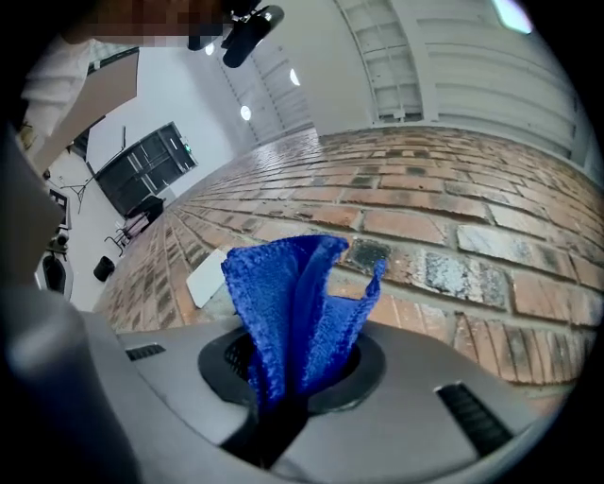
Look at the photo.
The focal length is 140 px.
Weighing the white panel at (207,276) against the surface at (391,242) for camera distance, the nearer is the surface at (391,242).
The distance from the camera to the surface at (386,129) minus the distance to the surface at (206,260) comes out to 33.2 cm.
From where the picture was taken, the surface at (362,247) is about 16.2 cm away.
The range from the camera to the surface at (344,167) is 34.8 cm.
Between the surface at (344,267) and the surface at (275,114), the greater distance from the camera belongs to the surface at (275,114).
